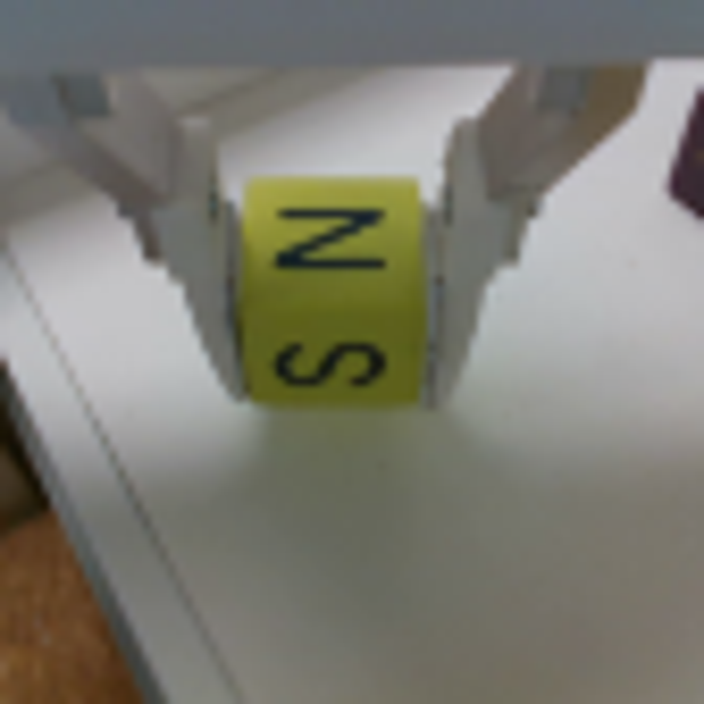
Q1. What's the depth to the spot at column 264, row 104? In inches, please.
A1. 10.1 in

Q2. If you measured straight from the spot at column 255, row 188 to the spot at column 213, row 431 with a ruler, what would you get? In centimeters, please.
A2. 5.5 cm

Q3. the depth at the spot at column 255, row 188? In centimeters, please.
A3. 17.9 cm

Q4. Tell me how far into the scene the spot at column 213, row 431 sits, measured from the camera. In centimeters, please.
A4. 19.7 cm

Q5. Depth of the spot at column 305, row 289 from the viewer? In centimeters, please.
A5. 17.1 cm

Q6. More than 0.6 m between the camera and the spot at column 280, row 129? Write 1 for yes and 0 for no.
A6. 0

